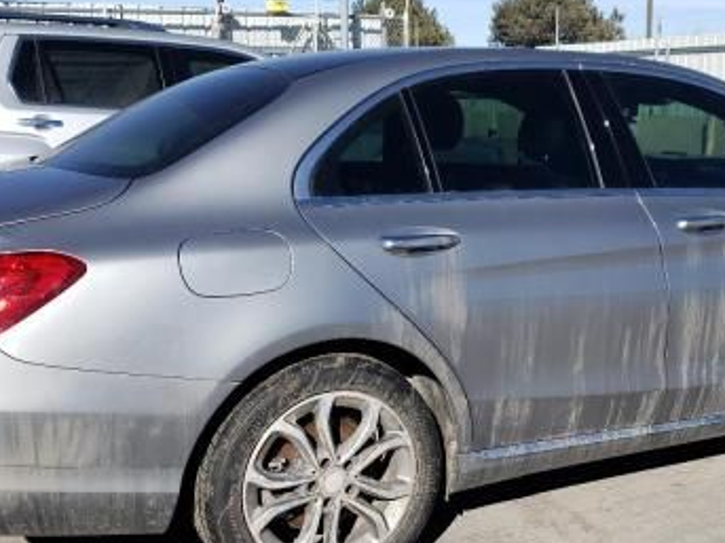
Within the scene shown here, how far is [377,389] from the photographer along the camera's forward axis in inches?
126

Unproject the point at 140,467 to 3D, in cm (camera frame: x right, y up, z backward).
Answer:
(-59, -52, -299)

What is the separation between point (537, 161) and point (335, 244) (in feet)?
2.87

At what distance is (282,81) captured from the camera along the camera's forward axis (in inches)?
138

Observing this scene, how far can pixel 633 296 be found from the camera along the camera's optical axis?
3.54 meters

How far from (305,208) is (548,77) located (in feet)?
3.57

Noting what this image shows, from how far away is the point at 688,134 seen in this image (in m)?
4.02

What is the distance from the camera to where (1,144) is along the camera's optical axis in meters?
6.94

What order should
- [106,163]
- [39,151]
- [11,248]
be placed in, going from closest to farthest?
1. [11,248]
2. [106,163]
3. [39,151]

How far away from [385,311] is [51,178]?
110 cm

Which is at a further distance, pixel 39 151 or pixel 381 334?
pixel 39 151

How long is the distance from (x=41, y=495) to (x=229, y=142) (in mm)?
1098

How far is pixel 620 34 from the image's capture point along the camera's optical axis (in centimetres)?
7116

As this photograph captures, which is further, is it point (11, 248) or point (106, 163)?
point (106, 163)

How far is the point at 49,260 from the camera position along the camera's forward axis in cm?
291

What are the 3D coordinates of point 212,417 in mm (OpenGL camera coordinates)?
(-403, -395, -3017)

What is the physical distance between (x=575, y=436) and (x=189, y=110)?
1639 millimetres

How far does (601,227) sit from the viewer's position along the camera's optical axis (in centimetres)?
354

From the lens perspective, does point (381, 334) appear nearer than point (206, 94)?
Yes

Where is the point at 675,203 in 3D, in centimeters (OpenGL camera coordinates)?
(107, 23, -370)

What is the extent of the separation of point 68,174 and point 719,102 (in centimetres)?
230

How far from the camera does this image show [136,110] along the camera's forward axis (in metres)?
3.99

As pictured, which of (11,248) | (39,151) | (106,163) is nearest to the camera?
(11,248)
